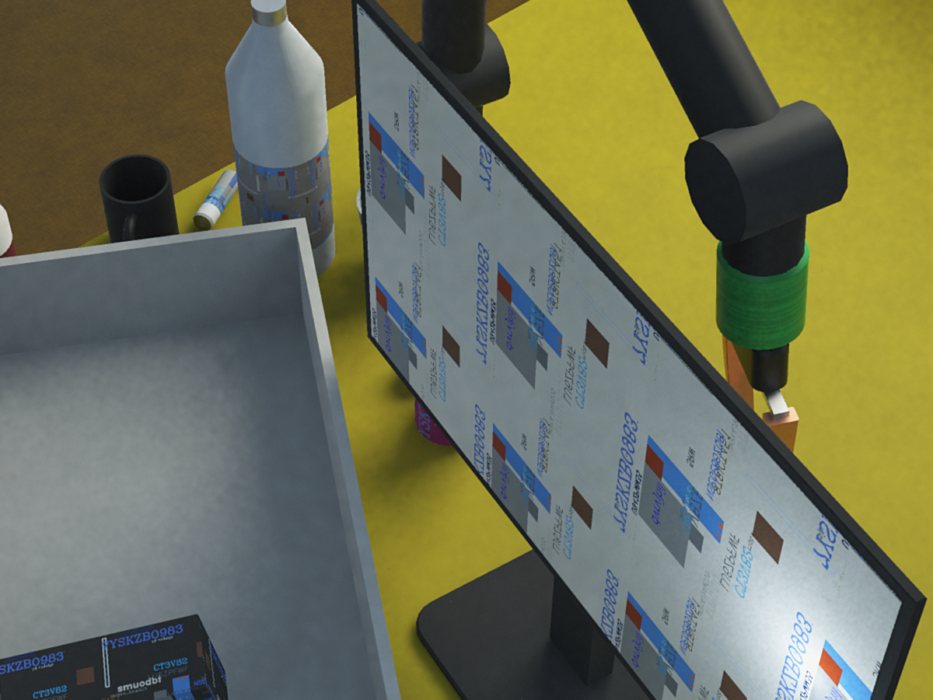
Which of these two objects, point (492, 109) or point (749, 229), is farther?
point (492, 109)

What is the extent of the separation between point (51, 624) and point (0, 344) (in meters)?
0.308

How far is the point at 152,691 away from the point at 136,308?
464 mm

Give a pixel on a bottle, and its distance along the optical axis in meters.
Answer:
[281,128], 1.697 meters

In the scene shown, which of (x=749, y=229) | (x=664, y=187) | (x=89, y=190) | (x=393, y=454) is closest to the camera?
(x=749, y=229)

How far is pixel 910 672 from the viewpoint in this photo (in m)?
1.571

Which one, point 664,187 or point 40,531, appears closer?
point 40,531

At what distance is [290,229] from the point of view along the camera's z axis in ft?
5.688

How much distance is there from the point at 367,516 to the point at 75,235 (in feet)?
4.712

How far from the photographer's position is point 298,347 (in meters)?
1.793

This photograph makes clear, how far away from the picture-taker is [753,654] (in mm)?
1223

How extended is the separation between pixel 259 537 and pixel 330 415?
0.415ft

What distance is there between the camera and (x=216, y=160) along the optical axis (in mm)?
3080

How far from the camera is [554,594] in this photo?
5.009 feet

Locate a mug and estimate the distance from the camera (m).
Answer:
(138, 199), 1.880 m

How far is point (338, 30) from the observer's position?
329.4 centimetres

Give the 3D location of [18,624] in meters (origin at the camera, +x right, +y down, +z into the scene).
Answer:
(-0.374, 0.229, 1.591)

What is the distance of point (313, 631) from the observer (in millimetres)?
1589

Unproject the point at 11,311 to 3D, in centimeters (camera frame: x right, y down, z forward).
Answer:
(-41.6, -3.5, 174.3)
